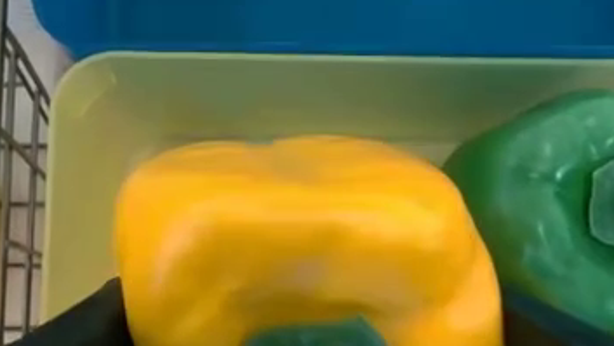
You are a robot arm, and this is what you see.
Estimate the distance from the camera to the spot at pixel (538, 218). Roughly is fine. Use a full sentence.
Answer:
The camera sees the spot at pixel (538, 218) at a depth of 17 centimetres.
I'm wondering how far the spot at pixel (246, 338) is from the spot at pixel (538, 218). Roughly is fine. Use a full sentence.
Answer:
distance from the spot at pixel (538, 218) to the spot at pixel (246, 338) is roughly 11 centimetres
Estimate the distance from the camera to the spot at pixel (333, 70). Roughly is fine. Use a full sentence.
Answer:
In this image, the depth of the spot at pixel (333, 70) is roughly 19 centimetres.
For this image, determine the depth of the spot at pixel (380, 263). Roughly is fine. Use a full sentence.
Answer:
The spot at pixel (380, 263) is at a depth of 8 centimetres.
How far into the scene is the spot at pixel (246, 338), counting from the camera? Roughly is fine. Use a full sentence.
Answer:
Judging by eye, the spot at pixel (246, 338) is 8 centimetres from the camera.
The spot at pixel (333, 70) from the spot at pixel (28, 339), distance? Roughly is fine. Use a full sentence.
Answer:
The distance of the spot at pixel (333, 70) from the spot at pixel (28, 339) is about 13 centimetres.
